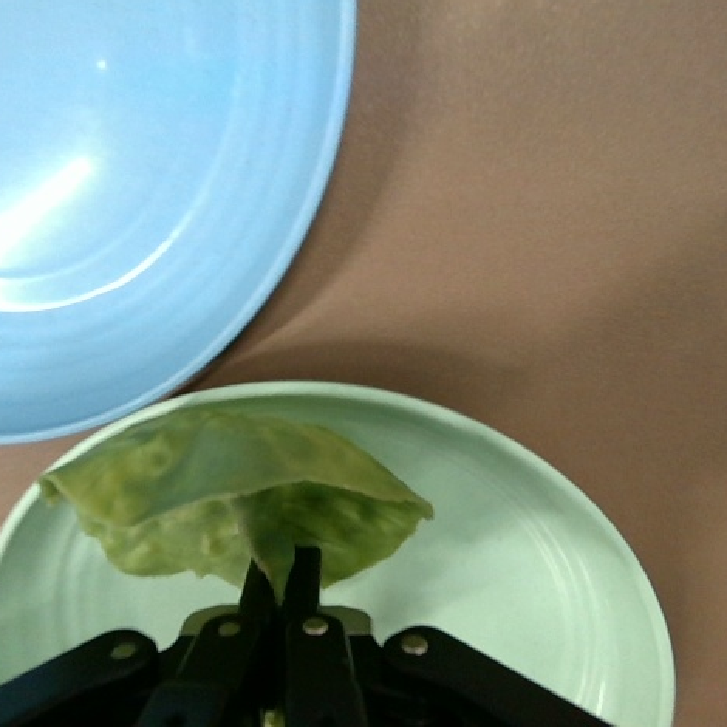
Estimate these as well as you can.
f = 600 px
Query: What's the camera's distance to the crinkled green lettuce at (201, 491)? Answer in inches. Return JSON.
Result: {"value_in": 5.0}
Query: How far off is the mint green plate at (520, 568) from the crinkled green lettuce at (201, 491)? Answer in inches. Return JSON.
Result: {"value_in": 4.0}
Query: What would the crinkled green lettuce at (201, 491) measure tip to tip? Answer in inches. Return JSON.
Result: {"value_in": 3.5}
